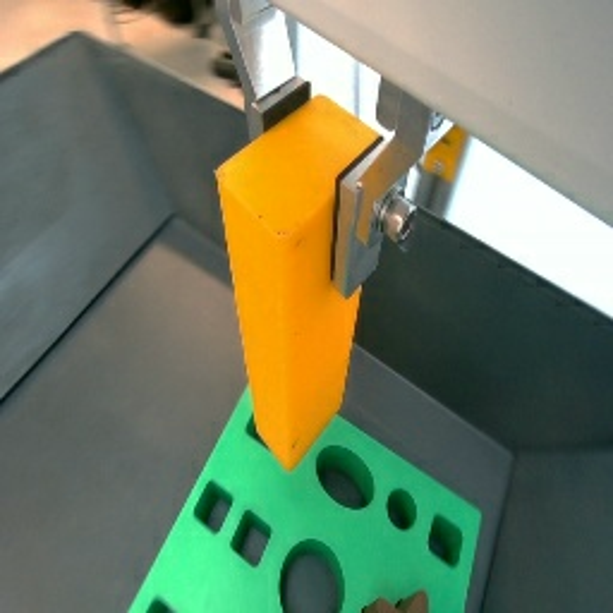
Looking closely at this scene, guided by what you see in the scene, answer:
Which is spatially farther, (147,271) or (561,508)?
(147,271)

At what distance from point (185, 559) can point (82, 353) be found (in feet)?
0.796

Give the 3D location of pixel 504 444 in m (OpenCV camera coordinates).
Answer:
(0.222, 0.112, 0.403)

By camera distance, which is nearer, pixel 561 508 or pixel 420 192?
pixel 561 508

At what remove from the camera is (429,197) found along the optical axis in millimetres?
402

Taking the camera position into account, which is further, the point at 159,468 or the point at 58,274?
the point at 58,274

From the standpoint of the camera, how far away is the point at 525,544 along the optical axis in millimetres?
339

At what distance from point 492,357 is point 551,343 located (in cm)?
5.3

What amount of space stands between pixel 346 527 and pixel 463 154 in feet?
0.927

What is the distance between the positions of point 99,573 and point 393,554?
266 mm

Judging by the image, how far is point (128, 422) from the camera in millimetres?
405

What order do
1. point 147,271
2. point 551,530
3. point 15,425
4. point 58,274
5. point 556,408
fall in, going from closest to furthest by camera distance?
1. point 551,530
2. point 556,408
3. point 15,425
4. point 58,274
5. point 147,271

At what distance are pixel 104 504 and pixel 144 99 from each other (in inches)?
14.01

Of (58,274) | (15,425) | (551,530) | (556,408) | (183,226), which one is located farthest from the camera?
(183,226)

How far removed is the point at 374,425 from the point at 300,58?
1.061ft

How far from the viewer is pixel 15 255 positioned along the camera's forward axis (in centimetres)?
41.9

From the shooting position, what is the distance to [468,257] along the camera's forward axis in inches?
13.51

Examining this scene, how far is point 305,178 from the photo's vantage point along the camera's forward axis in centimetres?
12.7

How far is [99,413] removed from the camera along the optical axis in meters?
0.409

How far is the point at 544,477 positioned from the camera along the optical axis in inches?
14.27

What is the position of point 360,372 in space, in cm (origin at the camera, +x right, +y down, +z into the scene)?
(7.2, 5.8, 44.1)

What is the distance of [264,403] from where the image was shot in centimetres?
20.6

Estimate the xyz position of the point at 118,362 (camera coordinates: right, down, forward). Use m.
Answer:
(-0.213, 0.050, 0.436)
